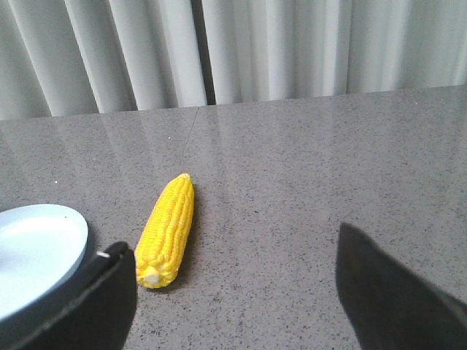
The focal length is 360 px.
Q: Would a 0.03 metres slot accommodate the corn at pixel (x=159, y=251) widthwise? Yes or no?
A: No
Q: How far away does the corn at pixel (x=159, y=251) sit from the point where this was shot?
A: 0.350 metres
